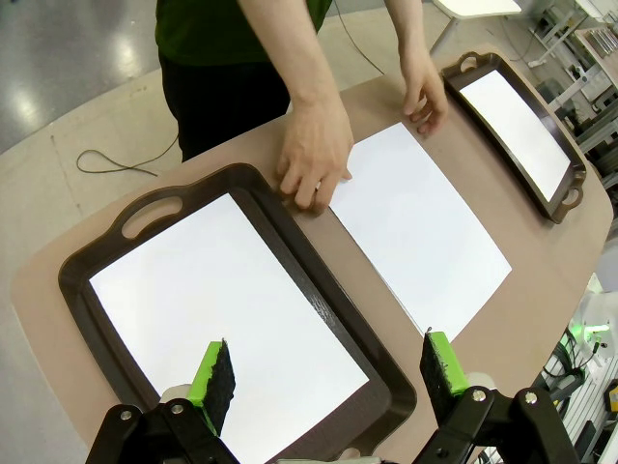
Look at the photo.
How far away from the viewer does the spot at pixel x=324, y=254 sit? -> Somewhere near 453 mm.
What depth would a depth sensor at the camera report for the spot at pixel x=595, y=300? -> About 698 mm.
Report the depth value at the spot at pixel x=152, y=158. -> It's 1348 mm away.
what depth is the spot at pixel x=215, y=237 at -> The spot at pixel x=215, y=237 sits about 417 mm away.
